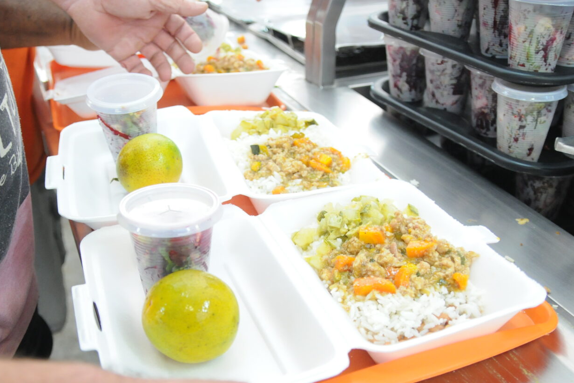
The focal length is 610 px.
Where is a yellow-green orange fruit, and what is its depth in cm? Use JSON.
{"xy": [190, 316], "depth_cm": 42.6}
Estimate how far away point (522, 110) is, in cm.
60.4
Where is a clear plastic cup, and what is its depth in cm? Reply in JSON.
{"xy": [170, 228], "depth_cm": 46.1}
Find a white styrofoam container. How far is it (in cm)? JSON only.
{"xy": [277, 298], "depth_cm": 50.9}
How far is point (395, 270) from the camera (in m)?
0.517
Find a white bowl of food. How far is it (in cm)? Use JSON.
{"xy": [231, 78], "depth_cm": 82.6}
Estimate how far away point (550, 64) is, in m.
0.578
